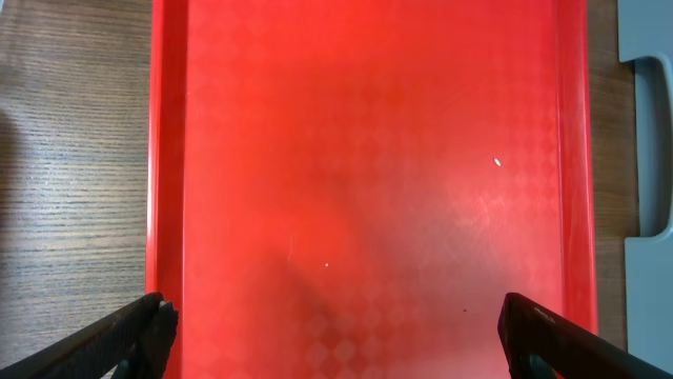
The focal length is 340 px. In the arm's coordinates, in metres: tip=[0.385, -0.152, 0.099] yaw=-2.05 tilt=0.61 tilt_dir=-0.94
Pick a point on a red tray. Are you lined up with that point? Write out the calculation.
Red tray: pixel (370, 194)
Spot straight below the gripper: (280, 263)
Gap right in the image ≈ 0.055 m
Gap up in the image ≈ 0.042 m
Image right, in the arm's axes = (cos(yaw), sin(yaw)) = (cos(-2.05), sin(-2.05)) = (-0.461, -0.887)
Image up, in the arm's axes = (-sin(yaw), cos(yaw)) = (0.887, -0.461)
Move = gap right * image right + gap up * image up = 0.055 * (-0.461, -0.887) + 0.042 * (0.887, -0.461) = (0.012, -0.068) m
Target = tip + move = (0.385, -0.152) + (0.012, -0.068) = (0.397, -0.220) m
Length of the move = sqrt(0.012^2 + (-0.068)^2) = 0.069 m
Lined up (within 0.02 m)? 0.069 >= 0.02, so no
